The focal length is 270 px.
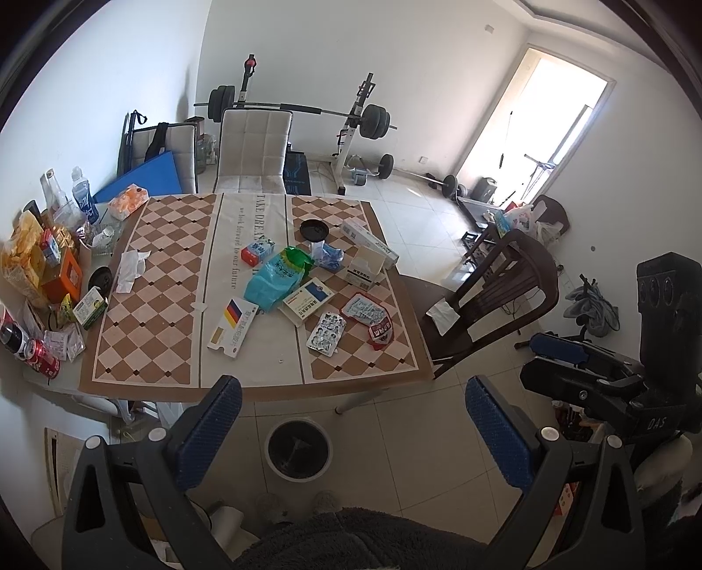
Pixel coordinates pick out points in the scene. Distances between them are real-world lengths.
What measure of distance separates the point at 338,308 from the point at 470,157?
3043 mm

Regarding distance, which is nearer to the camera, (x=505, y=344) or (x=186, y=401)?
(x=186, y=401)

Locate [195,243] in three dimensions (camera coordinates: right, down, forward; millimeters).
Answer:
(-453, -152, 671)

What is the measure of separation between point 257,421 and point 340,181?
7.045ft

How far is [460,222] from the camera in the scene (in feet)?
8.802

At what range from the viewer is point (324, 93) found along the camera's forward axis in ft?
6.276

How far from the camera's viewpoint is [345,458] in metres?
1.095

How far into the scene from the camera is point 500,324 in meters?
1.929

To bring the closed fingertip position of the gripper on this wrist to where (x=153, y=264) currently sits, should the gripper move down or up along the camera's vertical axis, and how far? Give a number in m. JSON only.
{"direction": "up", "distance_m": 0.123}

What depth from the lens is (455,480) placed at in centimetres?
112.8

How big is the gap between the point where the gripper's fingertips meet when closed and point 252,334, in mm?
506

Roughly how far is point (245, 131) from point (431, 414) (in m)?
1.884

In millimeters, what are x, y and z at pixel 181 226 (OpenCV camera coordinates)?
(-531, -218, 690)

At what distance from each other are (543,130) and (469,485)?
384.4cm

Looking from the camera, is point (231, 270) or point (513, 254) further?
point (513, 254)

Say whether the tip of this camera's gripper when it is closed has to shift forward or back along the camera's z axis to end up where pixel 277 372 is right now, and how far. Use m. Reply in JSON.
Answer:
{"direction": "forward", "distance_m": 0.417}

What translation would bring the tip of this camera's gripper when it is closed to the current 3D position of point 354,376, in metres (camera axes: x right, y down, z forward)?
(0.004, 0.149, 0.466)

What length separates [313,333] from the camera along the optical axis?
626mm

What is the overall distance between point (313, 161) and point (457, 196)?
174.5 cm

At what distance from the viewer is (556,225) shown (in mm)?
1688

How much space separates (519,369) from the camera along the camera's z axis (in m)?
1.701

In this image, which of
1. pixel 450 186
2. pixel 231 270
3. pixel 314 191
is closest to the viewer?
pixel 231 270

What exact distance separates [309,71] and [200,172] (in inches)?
52.36

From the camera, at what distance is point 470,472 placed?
1168 millimetres

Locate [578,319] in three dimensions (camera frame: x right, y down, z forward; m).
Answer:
(1.454, 0.149, 1.267)

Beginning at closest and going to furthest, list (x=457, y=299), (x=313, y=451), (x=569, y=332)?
(x=313, y=451)
(x=457, y=299)
(x=569, y=332)

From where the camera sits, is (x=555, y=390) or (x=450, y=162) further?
(x=450, y=162)
